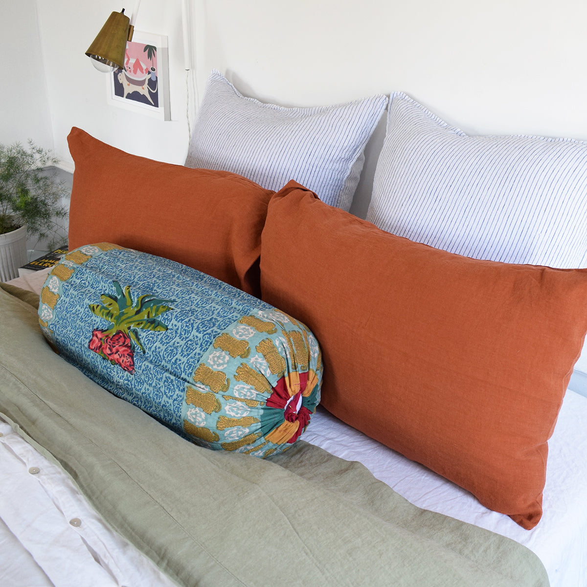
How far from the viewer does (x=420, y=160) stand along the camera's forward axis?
1.00 metres

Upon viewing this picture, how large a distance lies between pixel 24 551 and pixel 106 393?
10.7 inches

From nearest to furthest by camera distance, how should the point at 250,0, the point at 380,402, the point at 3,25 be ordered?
the point at 380,402 → the point at 250,0 → the point at 3,25

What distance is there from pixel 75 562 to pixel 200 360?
10.8 inches

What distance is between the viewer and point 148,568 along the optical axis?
1.90 feet

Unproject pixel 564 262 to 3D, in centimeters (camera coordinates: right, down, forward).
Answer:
(44, -5, 88)

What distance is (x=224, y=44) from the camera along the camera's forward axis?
1579 mm

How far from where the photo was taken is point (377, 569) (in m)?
0.57

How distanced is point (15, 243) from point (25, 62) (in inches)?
33.8

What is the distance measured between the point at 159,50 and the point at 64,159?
996 mm

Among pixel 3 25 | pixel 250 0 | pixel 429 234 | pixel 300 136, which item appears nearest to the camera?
pixel 429 234

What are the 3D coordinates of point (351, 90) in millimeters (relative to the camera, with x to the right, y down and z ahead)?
(138, -482, 1290)

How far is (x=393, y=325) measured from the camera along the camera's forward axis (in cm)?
74

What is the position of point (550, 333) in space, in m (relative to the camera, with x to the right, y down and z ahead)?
(0.31, 0.05, 0.66)

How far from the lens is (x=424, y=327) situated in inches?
28.1

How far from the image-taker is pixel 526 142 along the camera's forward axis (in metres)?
0.93

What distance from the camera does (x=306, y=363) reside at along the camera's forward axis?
0.78m

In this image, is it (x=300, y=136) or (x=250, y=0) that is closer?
(x=300, y=136)

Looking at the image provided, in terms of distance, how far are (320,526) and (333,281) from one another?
1.13 ft

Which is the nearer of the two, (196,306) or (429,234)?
(196,306)

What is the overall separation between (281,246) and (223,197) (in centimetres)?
19

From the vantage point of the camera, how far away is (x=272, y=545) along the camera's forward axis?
1.92ft

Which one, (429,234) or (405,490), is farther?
(429,234)
